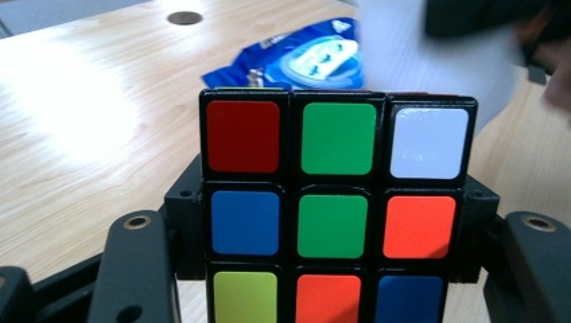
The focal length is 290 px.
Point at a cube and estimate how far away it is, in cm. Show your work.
Pixel: (333, 217)
Edge pixels: (298, 226), (365, 226)
Apparent span = 365 - 298 = 67 px
Actual span ≈ 1.6 cm
Distance = focal length · actual span / apparent span = 290 · 1.6 / 67 = 6.9 cm
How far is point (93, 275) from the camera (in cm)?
6.9
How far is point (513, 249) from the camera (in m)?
0.062
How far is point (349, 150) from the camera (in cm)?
6.8
